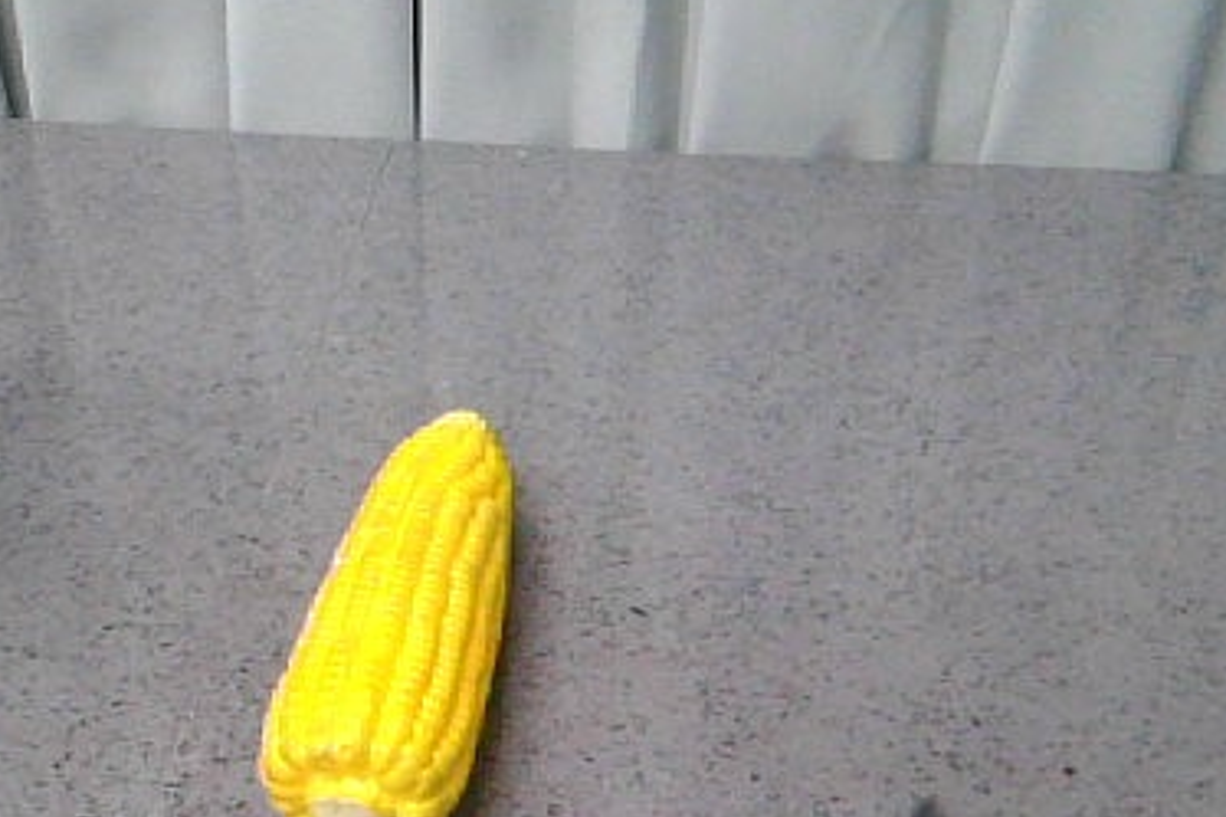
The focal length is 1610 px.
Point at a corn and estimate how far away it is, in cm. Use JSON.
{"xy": [381, 693], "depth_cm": 38.3}
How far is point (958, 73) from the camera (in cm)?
74.1
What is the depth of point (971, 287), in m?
0.656
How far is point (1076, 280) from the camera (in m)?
0.663
